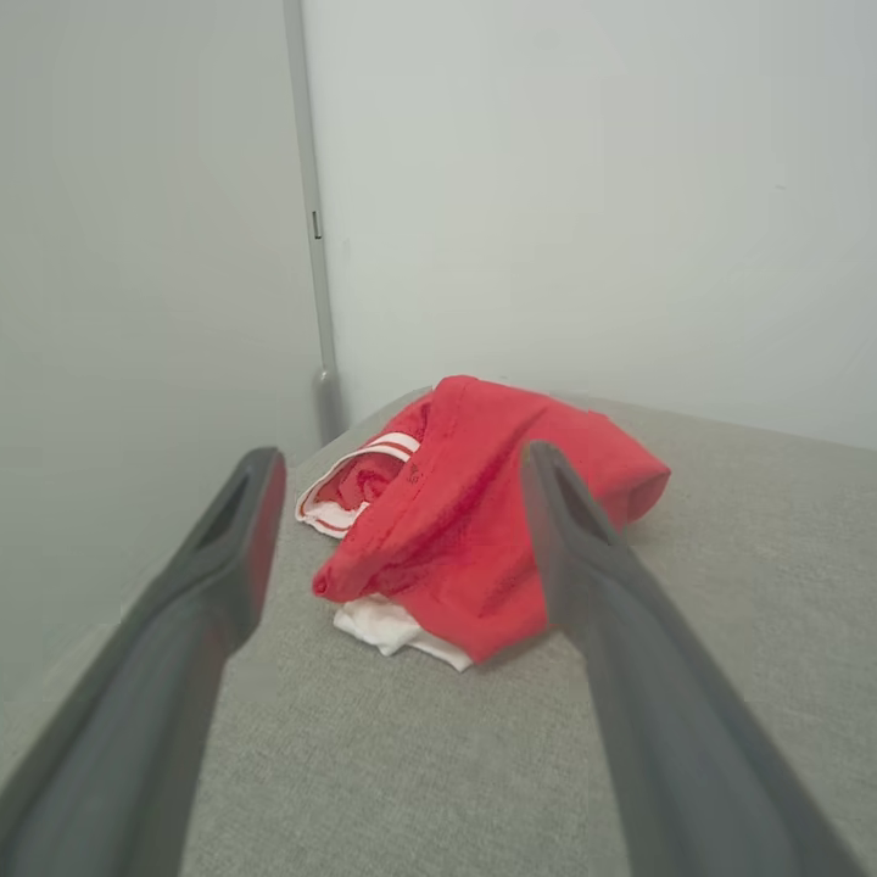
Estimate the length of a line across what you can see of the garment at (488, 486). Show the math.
Real size ≈ 15.7 cm
Edge pixels: (357, 636), (563, 403)
Apparent size = sqrt((563 - 357)^2 + (636 - 403)^2) = 311 px
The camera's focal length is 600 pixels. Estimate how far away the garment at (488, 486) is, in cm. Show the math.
Distance = focal length * real size / apparent size = 600 * 15.7 / 311 = 30.3 cm
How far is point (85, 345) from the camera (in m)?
0.56
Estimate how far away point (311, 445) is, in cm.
90.1
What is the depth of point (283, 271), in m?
0.78
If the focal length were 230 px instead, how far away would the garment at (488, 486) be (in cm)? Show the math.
Distance = focal length * real size / apparent size = 230 * 15.7 / 311 = 11.6 cm
